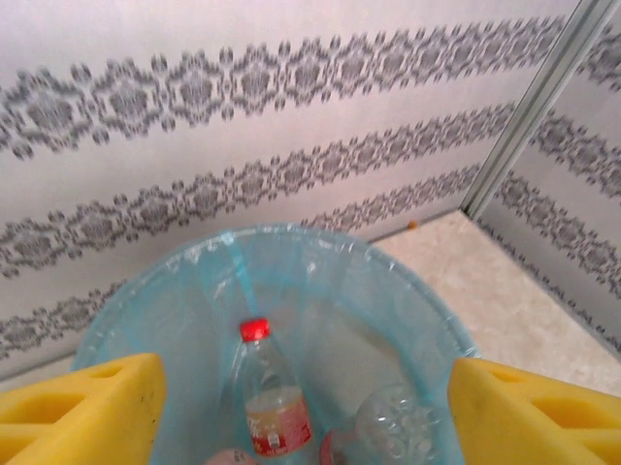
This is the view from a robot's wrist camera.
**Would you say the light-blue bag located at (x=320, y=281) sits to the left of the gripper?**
no

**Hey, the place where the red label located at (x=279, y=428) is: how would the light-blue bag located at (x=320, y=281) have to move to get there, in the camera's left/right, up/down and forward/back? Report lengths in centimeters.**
left: 3.8 cm, down: 14.4 cm, forward: 2.2 cm

